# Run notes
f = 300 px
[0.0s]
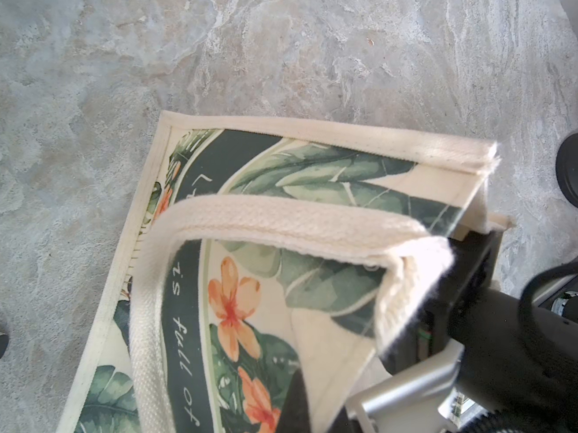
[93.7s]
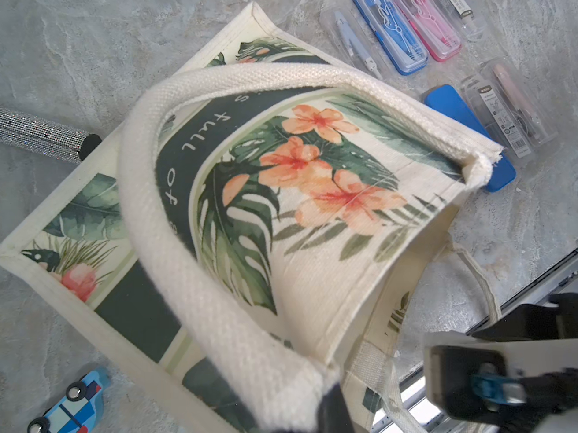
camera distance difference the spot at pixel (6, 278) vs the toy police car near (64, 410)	44 millimeters
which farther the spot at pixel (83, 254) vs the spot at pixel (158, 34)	the spot at pixel (158, 34)
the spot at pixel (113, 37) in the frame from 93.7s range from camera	411 millimeters
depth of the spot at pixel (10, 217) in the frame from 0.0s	329 millimeters
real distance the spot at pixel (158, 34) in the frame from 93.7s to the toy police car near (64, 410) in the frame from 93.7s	419 millimeters
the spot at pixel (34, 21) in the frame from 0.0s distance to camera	338 millimeters
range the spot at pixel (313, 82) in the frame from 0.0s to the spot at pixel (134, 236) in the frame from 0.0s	273 millimeters
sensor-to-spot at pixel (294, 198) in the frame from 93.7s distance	133 millimeters
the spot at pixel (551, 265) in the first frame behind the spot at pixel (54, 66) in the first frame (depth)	74 millimeters
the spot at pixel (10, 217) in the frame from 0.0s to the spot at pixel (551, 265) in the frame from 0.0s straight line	690 millimeters
